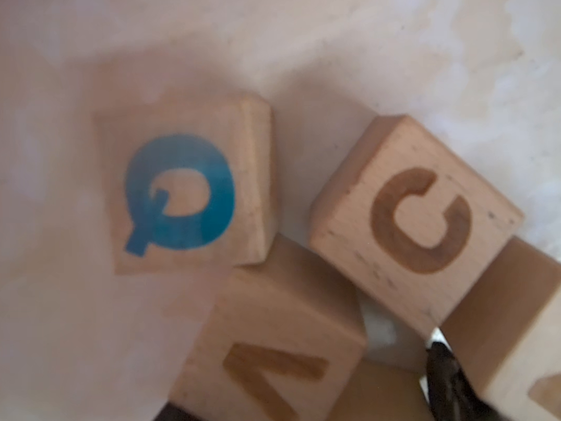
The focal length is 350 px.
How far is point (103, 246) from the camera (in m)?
0.097
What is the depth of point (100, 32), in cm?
9.1
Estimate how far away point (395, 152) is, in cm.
6.4
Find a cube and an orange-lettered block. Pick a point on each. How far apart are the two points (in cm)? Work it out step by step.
Cube: pixel (412, 224), depth ≈ 6.5 cm
Orange-lettered block: pixel (280, 343), depth ≈ 6.8 cm
Offset across the image ≈ 3.3 cm
Depth offset = 6.8 − 6.5 = 0.3 cm
Total distance = √(offset across the image² + depth offset²) = √(3.3² + 0.3²) = 3.3 cm
